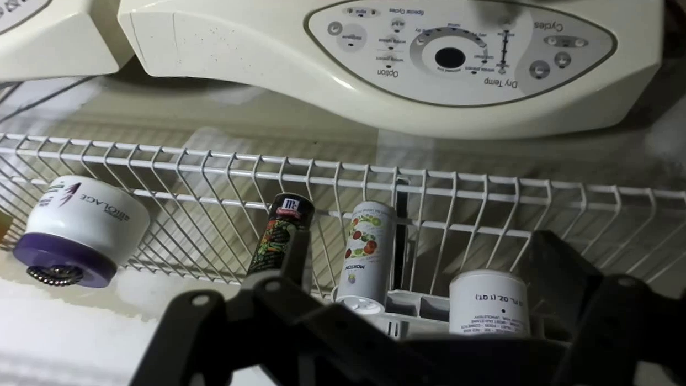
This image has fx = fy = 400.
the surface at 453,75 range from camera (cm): 47.2
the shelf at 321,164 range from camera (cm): 36.5
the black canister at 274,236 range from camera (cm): 34.4
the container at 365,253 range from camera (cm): 32.8
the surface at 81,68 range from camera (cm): 59.2
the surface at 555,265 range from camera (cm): 13.8
